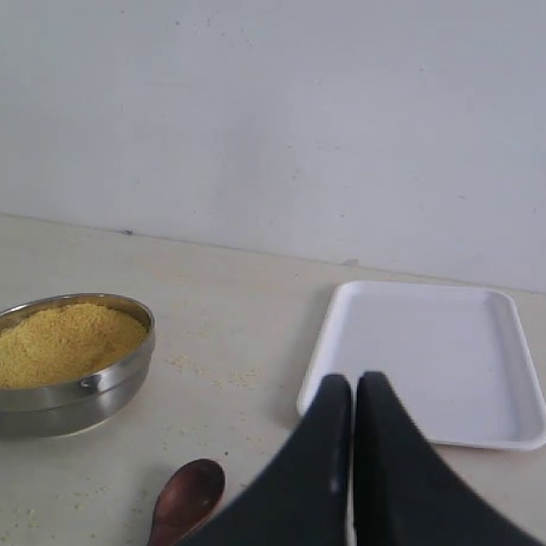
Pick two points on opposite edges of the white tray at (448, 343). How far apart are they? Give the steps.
Physical size ≈ 19.7 cm
Edges: (314, 352), (534, 372)
Size in the image = sqrt((534 - 314)^2 + (372 - 352)^2) = 221 px
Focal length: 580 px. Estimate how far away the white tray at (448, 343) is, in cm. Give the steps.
Distance from the camera = focal length * physical size / size in the image = 580 * 19.7 / 221 = 51.7 cm
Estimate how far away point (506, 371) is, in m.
0.529
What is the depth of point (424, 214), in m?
0.684
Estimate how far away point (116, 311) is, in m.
0.501
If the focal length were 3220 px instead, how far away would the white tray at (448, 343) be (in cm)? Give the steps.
Distance from the camera = focal length * physical size / size in the image = 3220 * 19.7 / 221 = 287.0 cm
